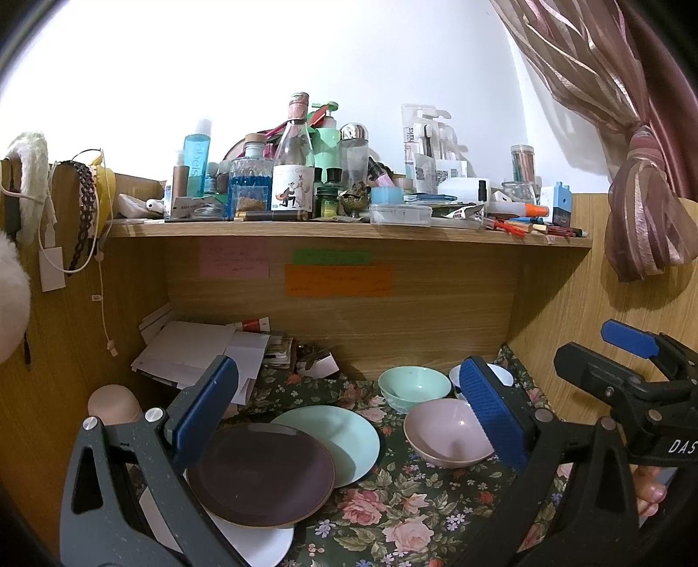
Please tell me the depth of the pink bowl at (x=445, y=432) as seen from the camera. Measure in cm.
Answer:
Roughly 37.9 cm from the viewpoint.
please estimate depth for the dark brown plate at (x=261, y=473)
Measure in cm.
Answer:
Roughly 29.5 cm from the viewpoint.
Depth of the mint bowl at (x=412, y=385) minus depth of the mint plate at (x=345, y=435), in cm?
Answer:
14.2 cm.
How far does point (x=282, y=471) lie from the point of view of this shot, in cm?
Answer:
Roughly 29.8 cm.
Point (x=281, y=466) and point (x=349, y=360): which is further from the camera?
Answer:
Point (x=349, y=360) sits farther back.
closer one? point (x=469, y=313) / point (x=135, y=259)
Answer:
point (x=135, y=259)
